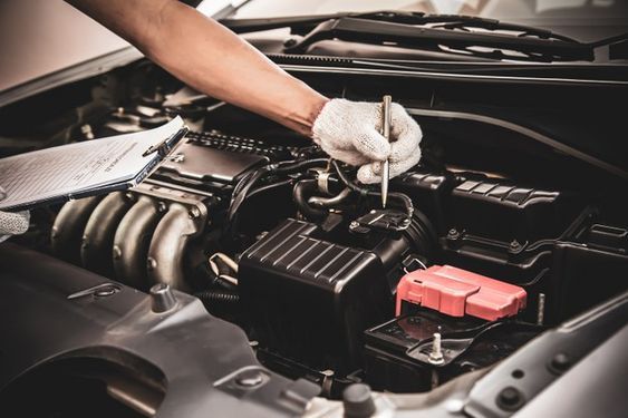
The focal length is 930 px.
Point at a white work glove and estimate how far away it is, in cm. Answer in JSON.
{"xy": [367, 138], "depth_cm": 117.8}
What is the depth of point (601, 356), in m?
0.841
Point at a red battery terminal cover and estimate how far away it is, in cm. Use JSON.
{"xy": [460, 293], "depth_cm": 103.8}
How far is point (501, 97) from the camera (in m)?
1.244
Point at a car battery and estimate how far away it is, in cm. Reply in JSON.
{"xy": [415, 348], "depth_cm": 101.3}
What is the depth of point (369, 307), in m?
1.092
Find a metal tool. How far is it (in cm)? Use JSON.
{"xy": [387, 136], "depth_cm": 118.2}
